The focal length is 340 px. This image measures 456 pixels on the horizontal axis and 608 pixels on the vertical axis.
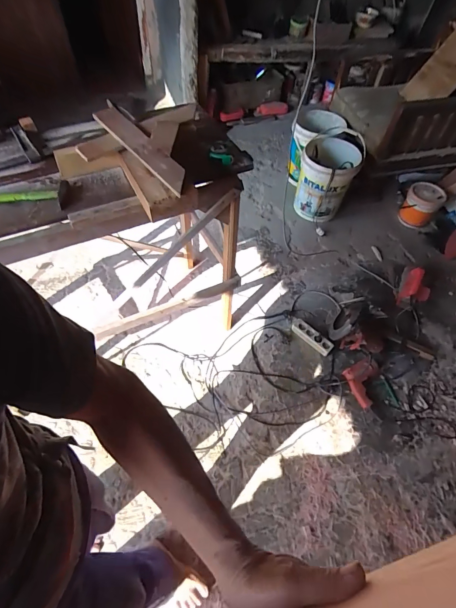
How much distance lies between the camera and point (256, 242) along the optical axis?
187.6 centimetres

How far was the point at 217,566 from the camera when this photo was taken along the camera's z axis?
1.068 feet

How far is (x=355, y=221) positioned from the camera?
2.03m

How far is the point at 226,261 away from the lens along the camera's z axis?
46.68 inches

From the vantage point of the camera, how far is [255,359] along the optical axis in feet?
4.91

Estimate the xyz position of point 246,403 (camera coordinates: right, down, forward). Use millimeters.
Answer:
(75, 399, 1385)

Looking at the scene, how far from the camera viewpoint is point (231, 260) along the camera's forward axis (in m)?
1.19

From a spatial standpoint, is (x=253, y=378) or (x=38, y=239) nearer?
(x=38, y=239)

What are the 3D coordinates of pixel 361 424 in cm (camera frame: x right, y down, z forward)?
(52.0, 47.2, 134.3)

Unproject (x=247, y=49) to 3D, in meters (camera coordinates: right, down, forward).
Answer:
(0.125, -1.599, 2.160)

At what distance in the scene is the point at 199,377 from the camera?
144.7cm

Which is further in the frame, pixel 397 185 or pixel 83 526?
pixel 397 185

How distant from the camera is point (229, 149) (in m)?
0.94

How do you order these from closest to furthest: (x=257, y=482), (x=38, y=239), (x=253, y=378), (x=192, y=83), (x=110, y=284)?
(x=38, y=239)
(x=257, y=482)
(x=253, y=378)
(x=110, y=284)
(x=192, y=83)

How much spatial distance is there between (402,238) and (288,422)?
1.30 m

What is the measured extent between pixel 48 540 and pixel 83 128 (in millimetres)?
975

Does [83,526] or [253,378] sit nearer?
[83,526]

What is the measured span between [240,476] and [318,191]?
143.1cm

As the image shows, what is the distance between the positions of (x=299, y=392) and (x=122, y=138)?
3.603 feet

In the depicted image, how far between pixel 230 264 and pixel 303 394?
62.5cm

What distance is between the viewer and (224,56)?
212.5cm

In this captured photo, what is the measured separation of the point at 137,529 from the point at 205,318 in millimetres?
831

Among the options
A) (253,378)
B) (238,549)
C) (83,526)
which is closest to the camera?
(238,549)
